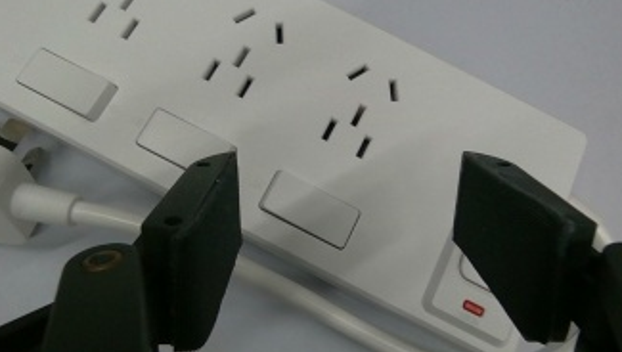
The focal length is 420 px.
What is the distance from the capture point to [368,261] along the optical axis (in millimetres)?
129

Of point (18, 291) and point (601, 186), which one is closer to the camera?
point (18, 291)

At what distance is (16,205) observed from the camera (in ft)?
0.417

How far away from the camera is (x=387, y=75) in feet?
0.472

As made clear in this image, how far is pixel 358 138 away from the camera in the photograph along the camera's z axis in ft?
0.452

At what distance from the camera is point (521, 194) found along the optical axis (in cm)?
8.1

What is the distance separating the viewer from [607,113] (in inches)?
6.80

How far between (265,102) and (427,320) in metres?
0.087

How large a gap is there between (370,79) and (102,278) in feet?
0.348

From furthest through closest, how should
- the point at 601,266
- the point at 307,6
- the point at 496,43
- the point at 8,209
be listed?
the point at 496,43
the point at 307,6
the point at 8,209
the point at 601,266

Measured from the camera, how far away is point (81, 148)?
132mm

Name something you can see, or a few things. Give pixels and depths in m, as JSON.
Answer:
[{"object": "flat white plastic power strip", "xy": [299, 111], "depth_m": 0.139}]

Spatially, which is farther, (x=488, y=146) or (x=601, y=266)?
(x=488, y=146)

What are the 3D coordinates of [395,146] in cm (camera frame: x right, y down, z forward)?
(2.8, -1.0, 13.8)

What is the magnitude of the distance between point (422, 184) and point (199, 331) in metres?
0.087

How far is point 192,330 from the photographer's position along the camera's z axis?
2.84 inches

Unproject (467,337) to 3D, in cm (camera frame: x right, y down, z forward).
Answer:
(4.8, 5.0, 12.5)

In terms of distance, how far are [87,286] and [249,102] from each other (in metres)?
0.086
